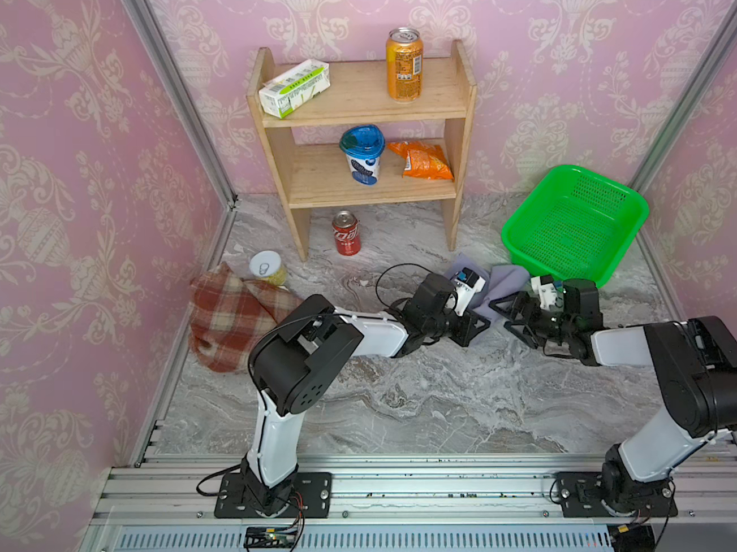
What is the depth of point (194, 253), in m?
1.10
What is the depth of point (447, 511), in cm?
74.6
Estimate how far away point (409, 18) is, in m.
0.88
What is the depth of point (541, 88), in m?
0.99
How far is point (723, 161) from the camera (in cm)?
91.8
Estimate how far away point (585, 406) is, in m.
0.86
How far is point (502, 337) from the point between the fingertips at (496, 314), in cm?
5.6
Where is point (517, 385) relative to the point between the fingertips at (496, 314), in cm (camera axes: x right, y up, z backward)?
3.1, -13.8, 5.9
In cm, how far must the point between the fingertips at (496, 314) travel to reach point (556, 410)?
22.4
